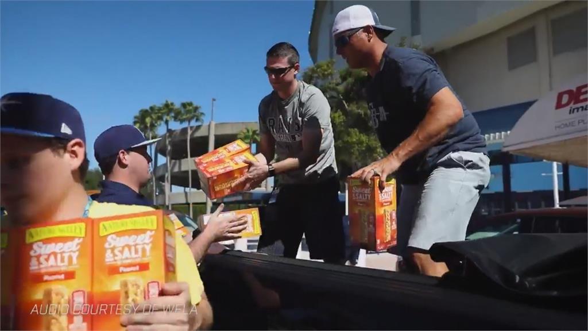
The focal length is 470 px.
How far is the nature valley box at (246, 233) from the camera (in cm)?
273.8
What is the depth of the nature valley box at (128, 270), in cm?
97.6
